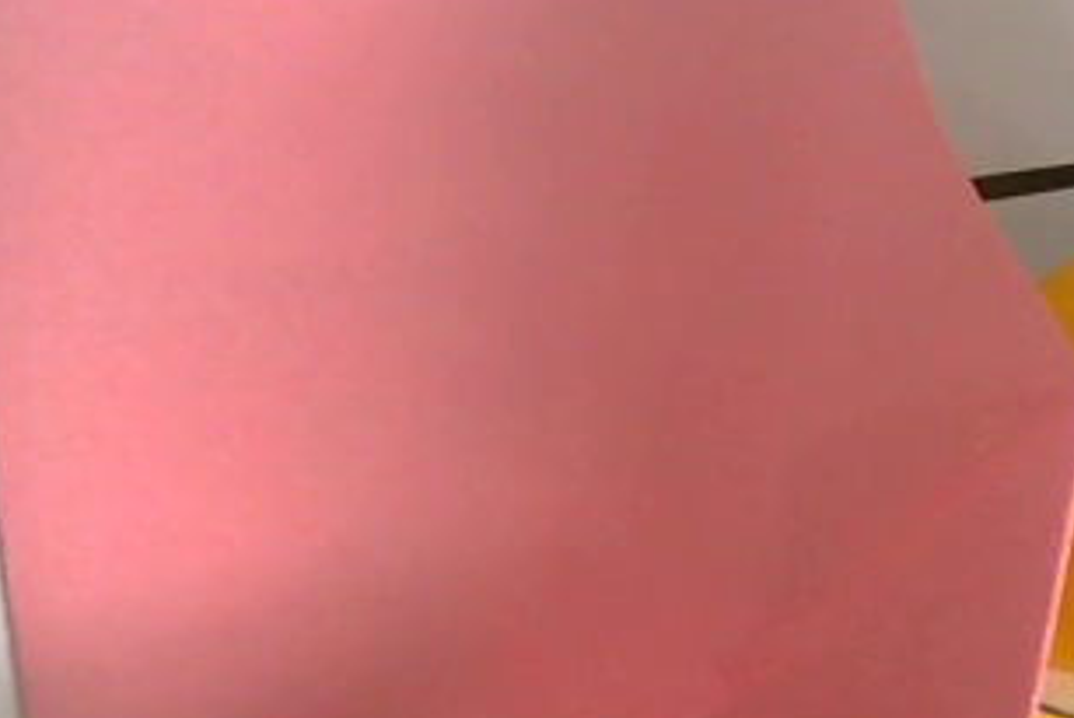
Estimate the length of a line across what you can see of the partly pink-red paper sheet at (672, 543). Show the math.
True size ≈ 7.6 cm
Edges: (8, 580), (1066, 522)
Size in the image = √((1066 − 8)² + (580 − 522)²) = 1060 px
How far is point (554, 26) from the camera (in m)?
0.15
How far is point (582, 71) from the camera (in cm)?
15.6
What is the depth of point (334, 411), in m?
0.12
